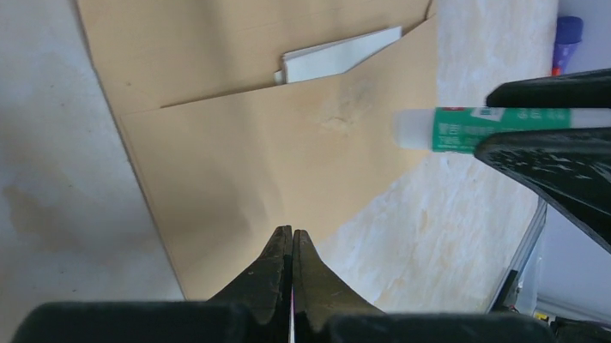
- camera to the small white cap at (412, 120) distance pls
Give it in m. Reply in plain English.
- From the lens, the small white cap at (412, 120) is about 0.160 m away.
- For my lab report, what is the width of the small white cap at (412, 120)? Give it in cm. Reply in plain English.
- A gripper closing on the small white cap at (412, 120) needs an opening of about 1.7 cm.
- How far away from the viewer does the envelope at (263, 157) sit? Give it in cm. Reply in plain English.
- The camera is separated from the envelope at (263, 157) by 16.1 cm.
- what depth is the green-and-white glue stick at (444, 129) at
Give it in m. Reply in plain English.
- The distance from the camera to the green-and-white glue stick at (444, 129) is 0.152 m.
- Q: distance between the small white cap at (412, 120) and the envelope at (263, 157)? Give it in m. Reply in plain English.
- The distance from the small white cap at (412, 120) to the envelope at (263, 157) is 0.066 m.
